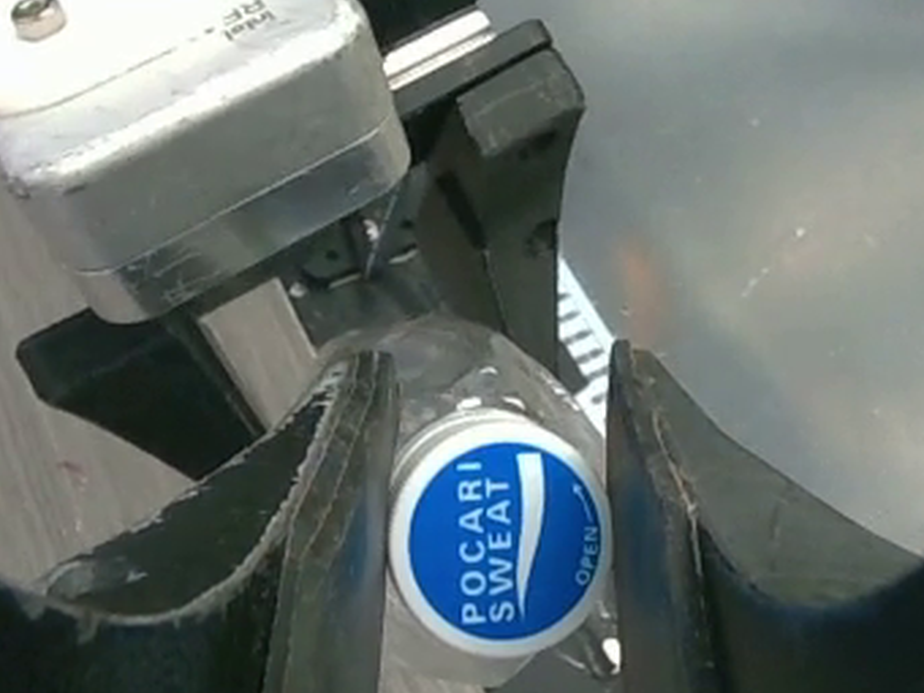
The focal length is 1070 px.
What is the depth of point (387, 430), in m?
0.123
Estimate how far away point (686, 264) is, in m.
0.536
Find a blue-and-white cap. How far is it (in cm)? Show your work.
Position in the image: (498, 542)
Edges: (498, 414), (498, 656)
Size in pixels = 656 - 414 = 242 px
Actual size: about 3.0 cm
Depth = focal length * actual size / size in pixels = 1070 * 3.0 / 242 = 13.3 cm
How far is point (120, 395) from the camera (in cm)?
16.9
